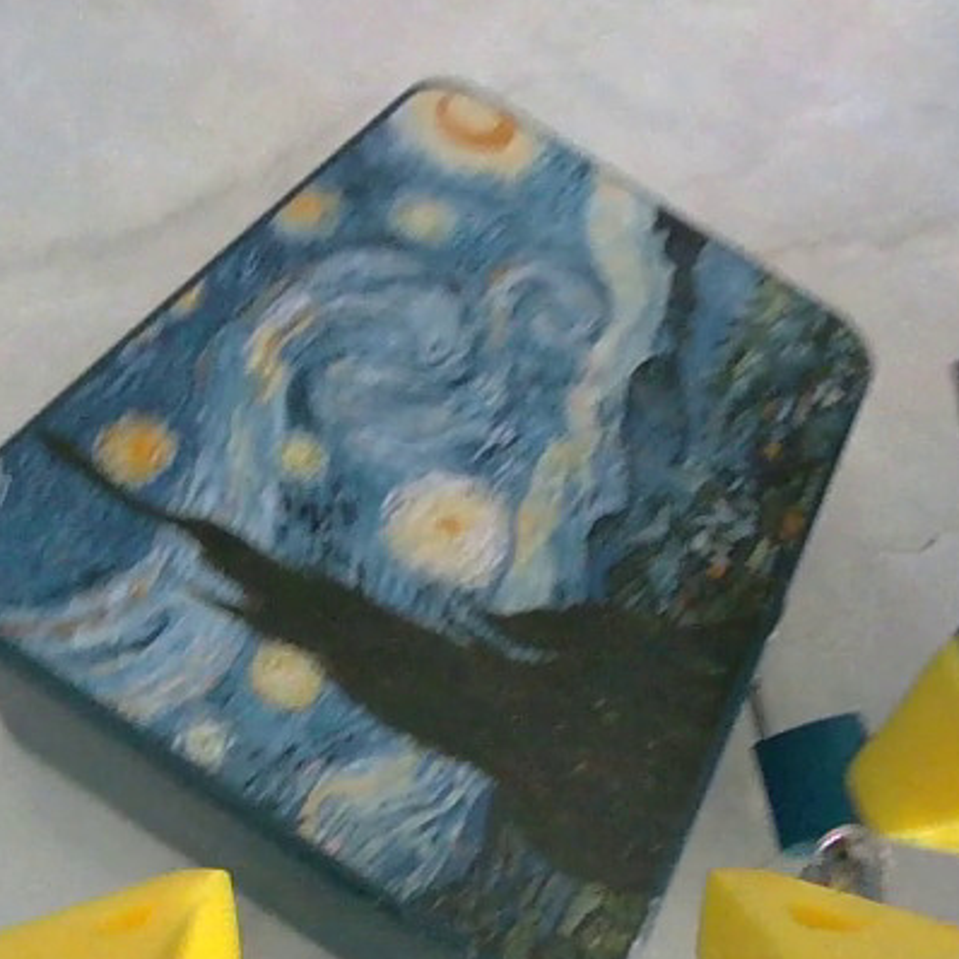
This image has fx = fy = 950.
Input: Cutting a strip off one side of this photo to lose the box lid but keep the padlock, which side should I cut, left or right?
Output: left
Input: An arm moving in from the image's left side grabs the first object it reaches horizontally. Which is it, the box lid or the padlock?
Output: the box lid
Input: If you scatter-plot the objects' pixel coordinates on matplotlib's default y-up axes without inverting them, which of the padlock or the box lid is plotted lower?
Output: the box lid
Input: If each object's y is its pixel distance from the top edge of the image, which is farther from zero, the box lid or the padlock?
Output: the padlock
